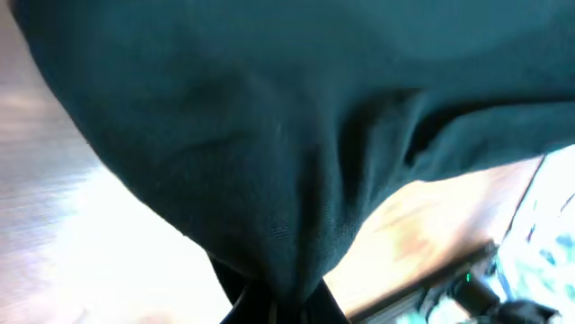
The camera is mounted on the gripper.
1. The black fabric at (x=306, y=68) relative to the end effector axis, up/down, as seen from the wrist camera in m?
0.042 up
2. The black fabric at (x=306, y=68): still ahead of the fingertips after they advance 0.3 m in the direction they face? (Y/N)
N
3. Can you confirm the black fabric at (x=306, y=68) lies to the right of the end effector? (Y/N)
Y
